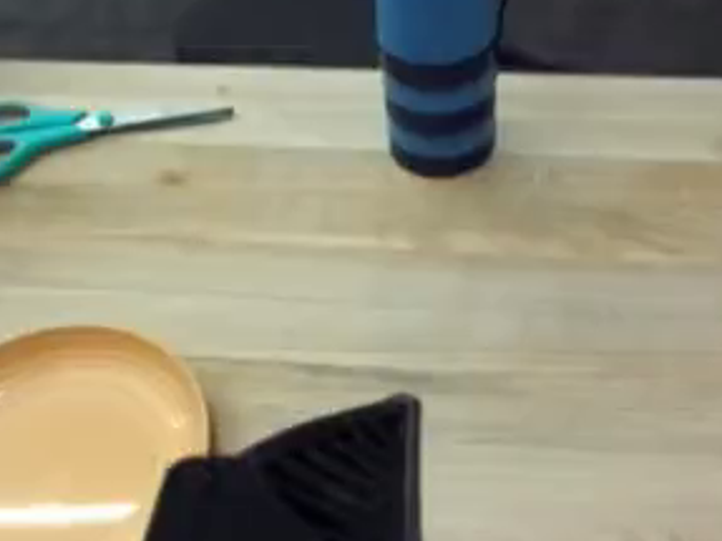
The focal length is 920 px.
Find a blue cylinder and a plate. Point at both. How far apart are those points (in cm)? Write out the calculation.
Blue cylinder: pixel (433, 36), depth ≈ 55.1 cm
Plate: pixel (41, 476), depth ≈ 51.8 cm
Difference in the image plane ≈ 34.2 cm
Depth difference = 55.1 - 51.8 = 3.3 cm
Distance = sqrt(difference in the image plane^2 + depth difference^2) = sqrt(34.2^2 + 3.3^2) = 34.4 cm
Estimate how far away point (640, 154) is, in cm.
63.6
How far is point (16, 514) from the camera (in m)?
0.505
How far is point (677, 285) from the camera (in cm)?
56.6
